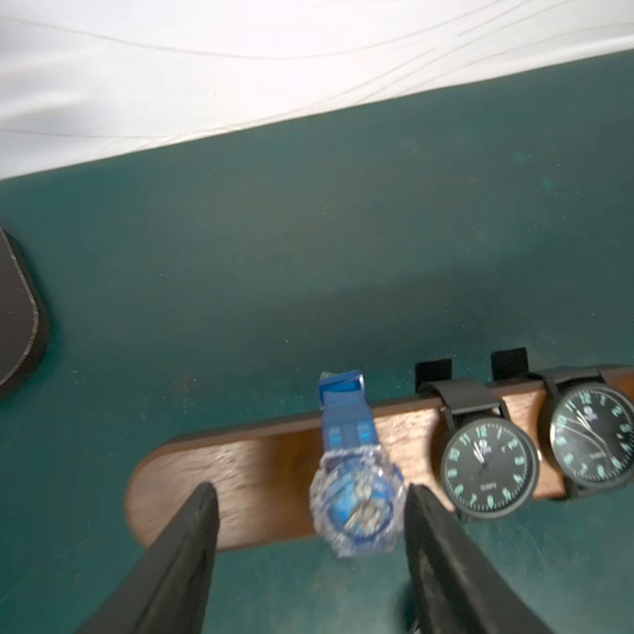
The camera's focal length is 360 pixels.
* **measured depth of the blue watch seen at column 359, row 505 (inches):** 5
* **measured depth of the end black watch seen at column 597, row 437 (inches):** 6
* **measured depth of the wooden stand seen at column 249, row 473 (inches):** 6
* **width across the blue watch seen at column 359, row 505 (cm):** 3
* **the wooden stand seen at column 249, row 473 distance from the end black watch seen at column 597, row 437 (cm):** 14
